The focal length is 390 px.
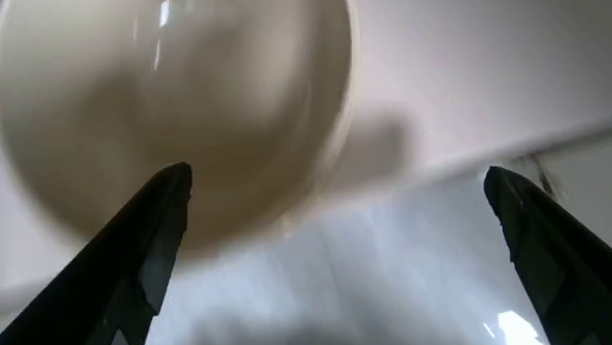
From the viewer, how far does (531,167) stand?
542 mm

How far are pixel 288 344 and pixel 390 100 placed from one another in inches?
16.97

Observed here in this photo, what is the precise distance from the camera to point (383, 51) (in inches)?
19.02

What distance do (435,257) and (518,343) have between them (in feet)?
0.55

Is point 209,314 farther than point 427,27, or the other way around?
point 209,314

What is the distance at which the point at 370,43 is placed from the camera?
49.0cm

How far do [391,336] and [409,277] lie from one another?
0.10 m

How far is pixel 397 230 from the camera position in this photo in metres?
0.61

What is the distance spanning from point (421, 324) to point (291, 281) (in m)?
0.22

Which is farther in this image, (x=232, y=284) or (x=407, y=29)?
(x=232, y=284)

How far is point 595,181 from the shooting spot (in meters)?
0.54

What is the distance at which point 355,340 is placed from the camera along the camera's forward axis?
0.61 meters

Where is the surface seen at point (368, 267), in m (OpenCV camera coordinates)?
(0.100, 0.151, 0.616)

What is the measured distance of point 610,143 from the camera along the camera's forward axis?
53.6 centimetres

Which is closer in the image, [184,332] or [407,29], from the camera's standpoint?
[407,29]

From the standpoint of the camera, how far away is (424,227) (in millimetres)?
598

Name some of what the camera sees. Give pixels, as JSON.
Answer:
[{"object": "bowl", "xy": [171, 92]}]

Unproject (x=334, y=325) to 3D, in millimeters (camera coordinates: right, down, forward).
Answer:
(46, 249, 624)
